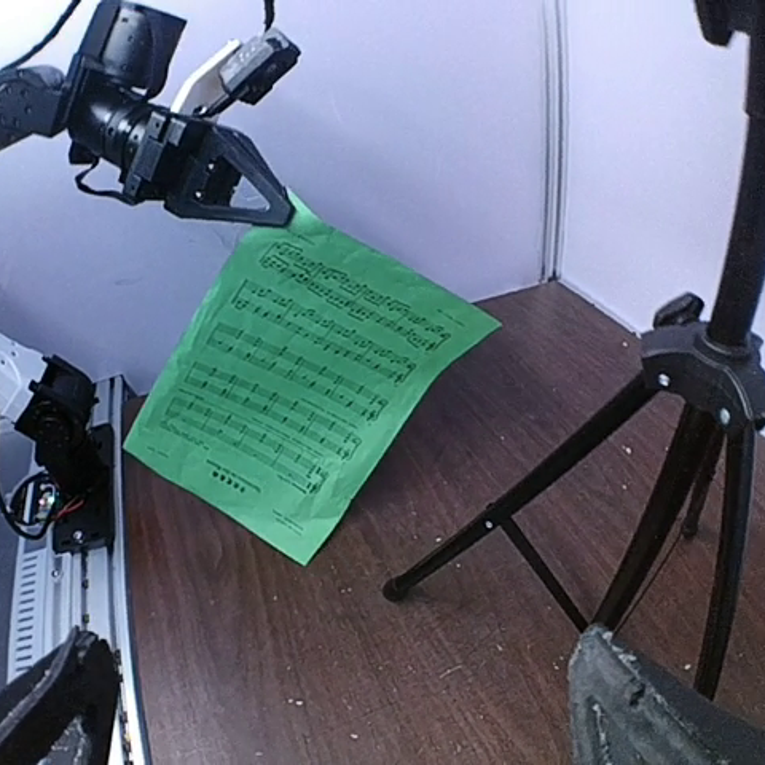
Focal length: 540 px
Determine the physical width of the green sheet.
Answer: 18.7 centimeters
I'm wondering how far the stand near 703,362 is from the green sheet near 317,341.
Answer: 28.0 centimeters
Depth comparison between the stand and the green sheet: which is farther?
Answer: the green sheet
